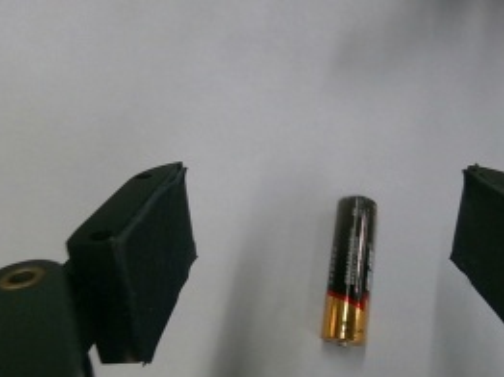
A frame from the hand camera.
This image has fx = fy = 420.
Question: Width of the small battery located at (351, 270) please.
Answer: 13 mm.

Question: The small battery located at (351, 270), length end to end?
Answer: 49 mm.

